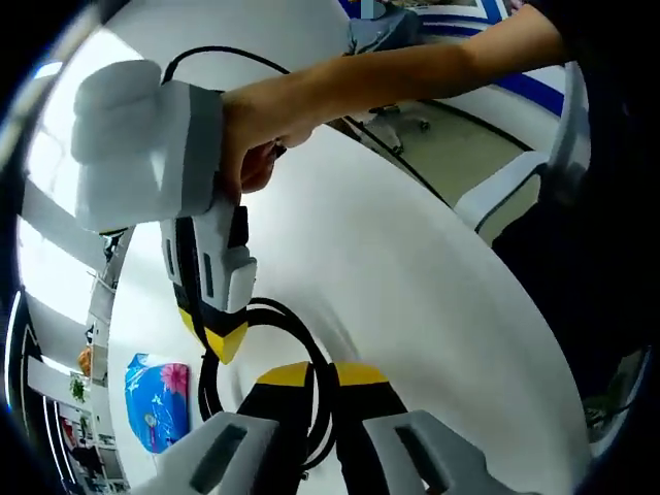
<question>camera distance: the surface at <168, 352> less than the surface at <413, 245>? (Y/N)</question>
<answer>N</answer>
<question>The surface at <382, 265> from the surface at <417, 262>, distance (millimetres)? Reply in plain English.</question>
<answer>Taking depth into account, the surface at <382, 265> and the surface at <417, 262> are 27 mm apart.</answer>
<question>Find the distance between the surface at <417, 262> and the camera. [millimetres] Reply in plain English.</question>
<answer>From the viewpoint of this photo, the surface at <417, 262> is 153 mm away.</answer>
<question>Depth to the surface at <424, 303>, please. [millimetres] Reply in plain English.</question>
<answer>The z-distance from the camera to the surface at <424, 303> is 138 mm.</answer>
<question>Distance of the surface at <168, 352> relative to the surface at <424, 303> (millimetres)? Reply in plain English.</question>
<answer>In the real scene, the surface at <424, 303> and the surface at <168, 352> are separated by 312 mm, point to point.</answer>
